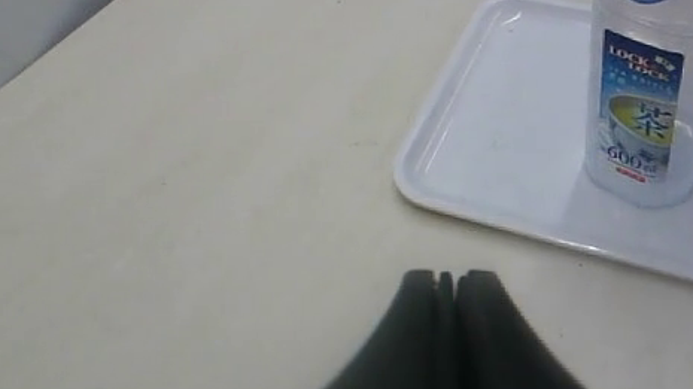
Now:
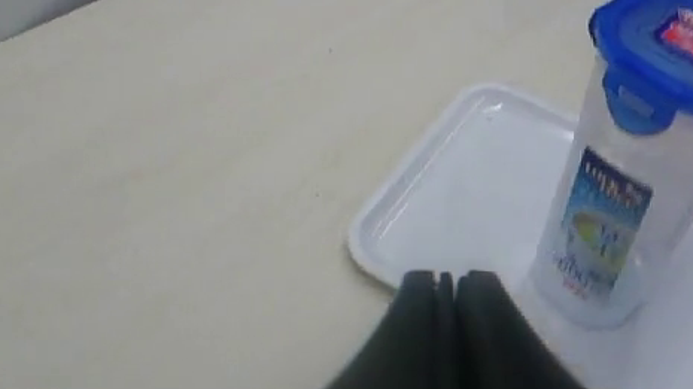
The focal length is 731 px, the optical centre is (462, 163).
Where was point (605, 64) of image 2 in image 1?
out of view
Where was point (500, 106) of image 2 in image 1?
[518, 16]
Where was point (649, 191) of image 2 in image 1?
[679, 57]
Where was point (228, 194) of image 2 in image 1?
[275, 162]
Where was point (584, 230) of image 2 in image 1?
[624, 113]
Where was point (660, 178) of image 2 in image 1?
[688, 40]
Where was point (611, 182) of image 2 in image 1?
[639, 59]
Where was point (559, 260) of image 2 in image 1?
[607, 149]
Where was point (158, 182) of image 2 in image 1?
[207, 166]
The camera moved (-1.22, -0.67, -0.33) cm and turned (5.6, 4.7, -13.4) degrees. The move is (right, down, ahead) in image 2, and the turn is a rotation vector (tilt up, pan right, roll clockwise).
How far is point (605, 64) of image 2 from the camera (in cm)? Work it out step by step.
In image 1: out of view, so can't triangulate
Estimated depth ≈ 31.7 cm
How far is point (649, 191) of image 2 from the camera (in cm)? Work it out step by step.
In image 1: (679, 57)
Lens distortion: small
Corrected for the turn = (679, 57) rotated by (-5.6, -4.7, 13.4) degrees = (624, 175)
Parallax in x = 624 − 649 = -25 px
Pixels from centre = 624 − 462 = 162 px
Depth = (focal length × move right − pixels from centre × move ahead) ÷ parallax = (731 × (-1.22) − 162 × (-0.33)) ÷ (-25) = (-891.82 − (-53.46)) ÷ (-25) = -838.36 ÷ (-25) = 33.5 cm
